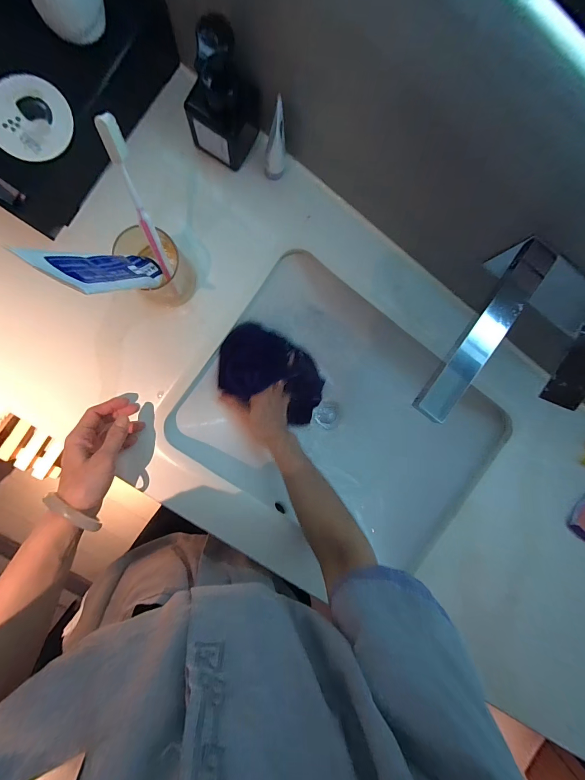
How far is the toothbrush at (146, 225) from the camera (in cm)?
32.9
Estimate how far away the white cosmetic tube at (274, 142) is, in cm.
38.4
